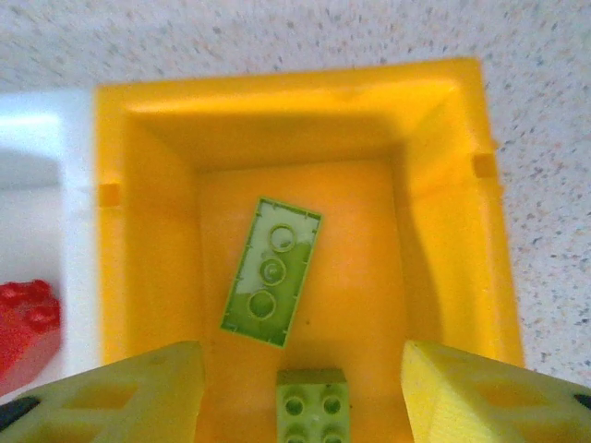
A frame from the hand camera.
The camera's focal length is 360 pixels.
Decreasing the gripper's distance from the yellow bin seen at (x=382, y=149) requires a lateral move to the right.
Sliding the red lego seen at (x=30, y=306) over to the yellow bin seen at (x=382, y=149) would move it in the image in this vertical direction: up.
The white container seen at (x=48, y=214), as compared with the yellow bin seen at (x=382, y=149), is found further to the left in the image.
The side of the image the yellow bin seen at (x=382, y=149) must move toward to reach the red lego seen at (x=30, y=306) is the left.
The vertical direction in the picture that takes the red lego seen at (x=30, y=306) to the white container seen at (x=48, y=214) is up.
